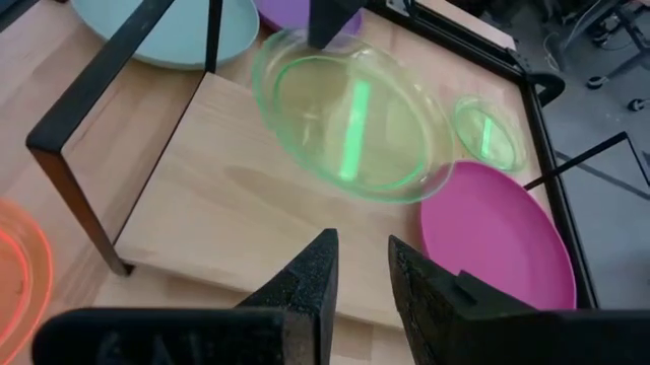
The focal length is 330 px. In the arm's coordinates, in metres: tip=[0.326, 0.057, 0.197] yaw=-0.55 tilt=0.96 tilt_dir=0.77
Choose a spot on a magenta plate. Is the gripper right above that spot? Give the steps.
Magenta plate: at (491, 236)
Where the gripper would land: (257, 329)
Gap right in the picture ≈ 0.232 m
Gap up in the picture ≈ 0.096 m
Picture right, in the arm's axes = (cos(yaw), sin(yaw)) = (cos(-0.55), sin(-0.55)) = (0.853, -0.523)
Picture up, in the arm's axes = (-sin(yaw), cos(yaw)) = (0.523, 0.853)
Move = gap right × picture right + gap up × picture up = 0.232 × (0.853, -0.523) + 0.096 × (0.523, 0.853) = (0.248, -0.039) m
Target = tip + move = (0.326, 0.057) + (0.248, -0.039) = (0.574, 0.018) m
Length of the move = √(0.248² + (-0.039)²) = 0.251 m
Lined up (within 0.02 m)? 0.251 ≥ 0.02, so no
